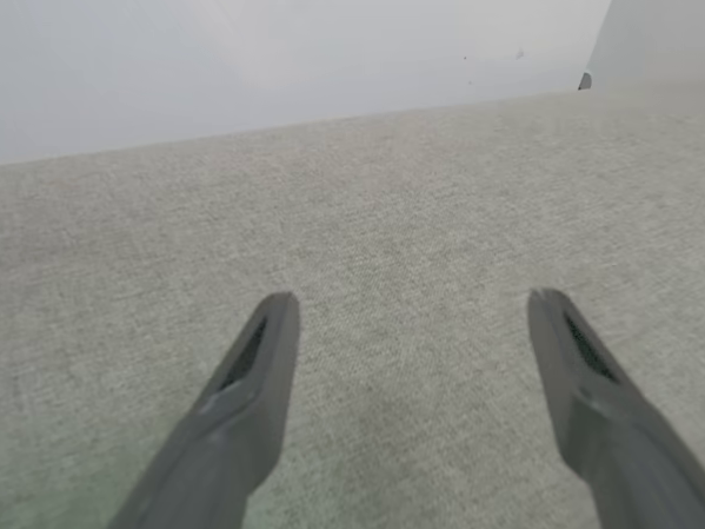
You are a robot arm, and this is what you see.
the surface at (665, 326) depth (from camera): 17.1 centimetres
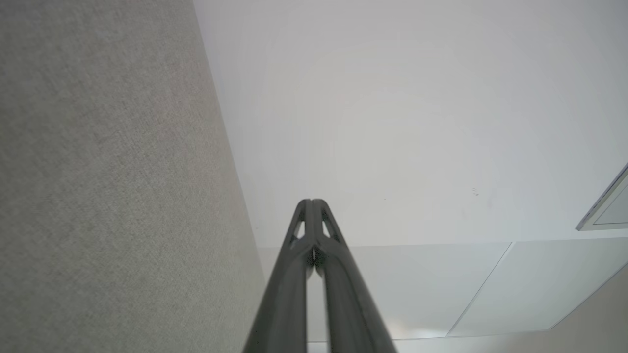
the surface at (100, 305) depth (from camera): 15.5 centimetres
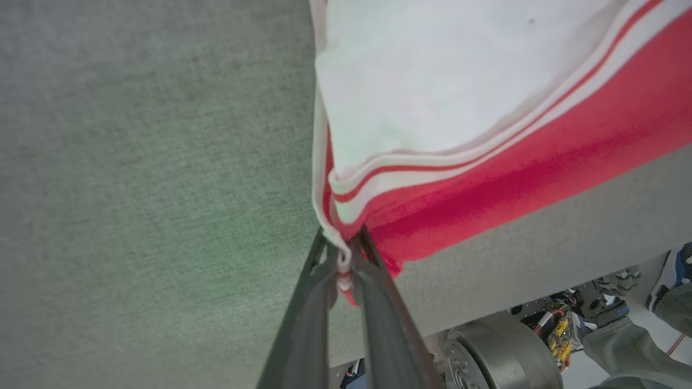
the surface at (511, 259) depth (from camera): 15.8 centimetres
